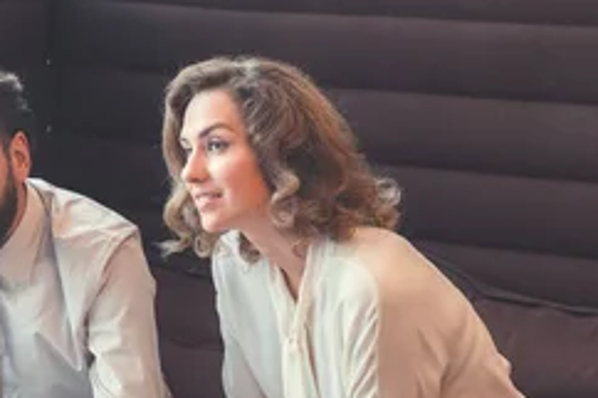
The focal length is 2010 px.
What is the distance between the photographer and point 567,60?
313cm

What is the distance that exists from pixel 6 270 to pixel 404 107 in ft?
2.31

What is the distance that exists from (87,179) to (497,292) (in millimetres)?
812

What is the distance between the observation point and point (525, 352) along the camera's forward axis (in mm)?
3122

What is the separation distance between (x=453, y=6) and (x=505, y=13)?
88 millimetres

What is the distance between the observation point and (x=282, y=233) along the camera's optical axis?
2841 mm

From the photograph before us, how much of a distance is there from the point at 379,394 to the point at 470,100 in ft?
2.24

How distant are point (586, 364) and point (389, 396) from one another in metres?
0.48

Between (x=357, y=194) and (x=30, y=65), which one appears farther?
(x=30, y=65)

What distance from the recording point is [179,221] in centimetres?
300

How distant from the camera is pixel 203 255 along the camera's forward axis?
2.97 metres

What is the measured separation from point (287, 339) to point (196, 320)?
0.56 metres

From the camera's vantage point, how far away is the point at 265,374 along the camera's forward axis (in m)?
2.98

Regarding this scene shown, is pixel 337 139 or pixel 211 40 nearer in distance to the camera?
pixel 337 139

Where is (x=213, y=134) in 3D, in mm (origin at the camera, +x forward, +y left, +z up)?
(2859, 121, 91)

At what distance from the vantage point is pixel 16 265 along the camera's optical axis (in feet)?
9.91

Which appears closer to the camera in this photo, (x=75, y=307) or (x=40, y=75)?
(x=75, y=307)

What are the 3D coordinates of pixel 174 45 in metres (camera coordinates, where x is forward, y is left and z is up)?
(3.45, 0.21, 0.26)

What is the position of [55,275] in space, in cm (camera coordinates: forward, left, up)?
(304, 37, -12)

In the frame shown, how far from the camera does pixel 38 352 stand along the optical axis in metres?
3.04

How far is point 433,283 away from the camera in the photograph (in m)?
2.81
